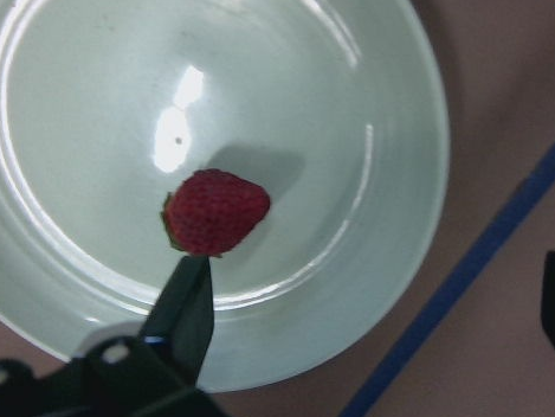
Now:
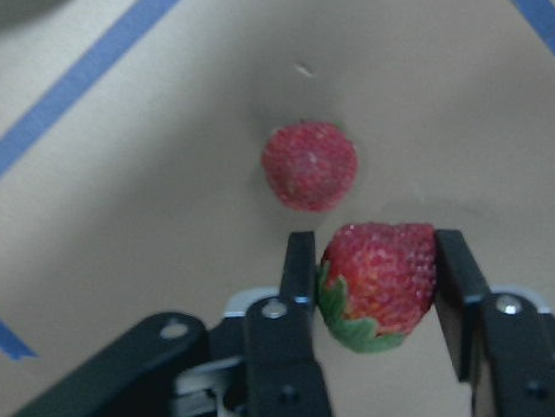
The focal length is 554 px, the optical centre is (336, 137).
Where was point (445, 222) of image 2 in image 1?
out of view
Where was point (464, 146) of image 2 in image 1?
out of view
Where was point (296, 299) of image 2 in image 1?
on the gripper
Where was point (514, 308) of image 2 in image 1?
on the gripper
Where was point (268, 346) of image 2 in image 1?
on the gripper
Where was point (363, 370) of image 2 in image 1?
out of view
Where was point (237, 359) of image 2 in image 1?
on the gripper
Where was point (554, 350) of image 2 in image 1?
on the gripper
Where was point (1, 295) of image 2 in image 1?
out of view
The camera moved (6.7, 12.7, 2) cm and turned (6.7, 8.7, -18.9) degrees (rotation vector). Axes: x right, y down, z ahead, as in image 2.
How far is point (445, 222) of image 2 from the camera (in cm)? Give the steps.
Match in image 1: out of view, so can't triangulate
Depth by eye: about 20.1 cm
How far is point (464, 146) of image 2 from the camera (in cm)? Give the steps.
Match in image 1: out of view, so can't triangulate
Depth by eye: about 19.5 cm
